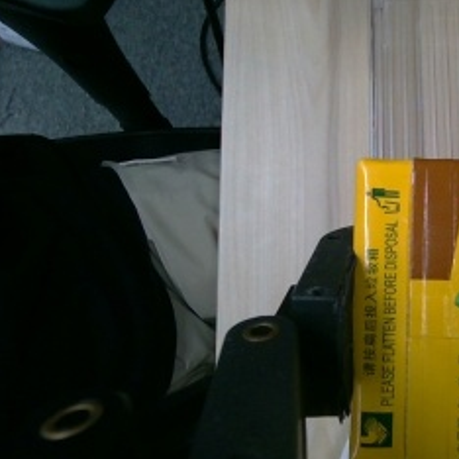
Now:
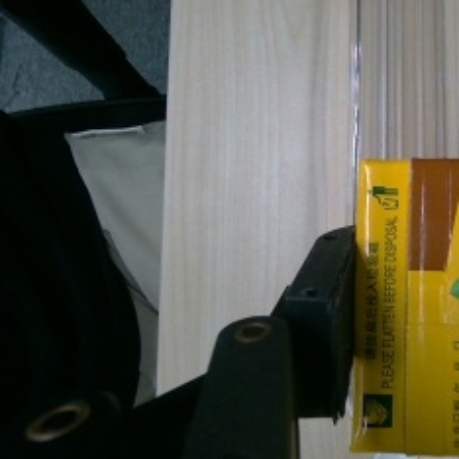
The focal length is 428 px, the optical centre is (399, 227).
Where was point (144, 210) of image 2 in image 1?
[177, 225]
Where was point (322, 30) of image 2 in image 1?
[333, 94]
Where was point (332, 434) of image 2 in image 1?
hidden
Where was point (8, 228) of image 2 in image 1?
[79, 238]
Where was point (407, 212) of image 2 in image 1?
[408, 217]
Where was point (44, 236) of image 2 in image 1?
[98, 245]
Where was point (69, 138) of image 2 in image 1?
[115, 166]
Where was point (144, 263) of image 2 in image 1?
[176, 268]
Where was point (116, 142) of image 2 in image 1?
[152, 169]
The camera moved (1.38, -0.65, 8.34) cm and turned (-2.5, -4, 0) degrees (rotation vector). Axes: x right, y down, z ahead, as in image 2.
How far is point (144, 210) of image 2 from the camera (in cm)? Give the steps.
Same point in image 1: (177, 225)
Lens distortion: small
Without the rotation = (177, 225) rotated by (2.5, 4, 0) degrees = (213, 207)
Shift in x = 213 - 144 = 69 px
Pixels from centre = 213 - 399 = -186 px
Depth = (focal length × move right - pixels from centre × move ahead) / shift = (428 × 1.38 - (-186) × 8.34) / 69 = (590.64 - (-1551.24)) / 69 = 2141.88 / 69 = 31.0 cm
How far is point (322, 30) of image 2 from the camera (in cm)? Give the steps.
Same point in image 1: (333, 94)
Lens distortion: small
Without the rotation = (333, 94) rotated by (2.5, 4, 0) degrees = (363, 74)
Shift in y = 74 - 30 = 44 px
Pixels from centre = 74 - 227 = -153 px
Depth = (focal length × move down - pixels from centre × move ahead) / shift = (428 × (-0.65) - (-153) × 8.34) / 44 = (-278.2 - (-1276.02)) / 44 = 997.82 / 44 = 22.7 cm
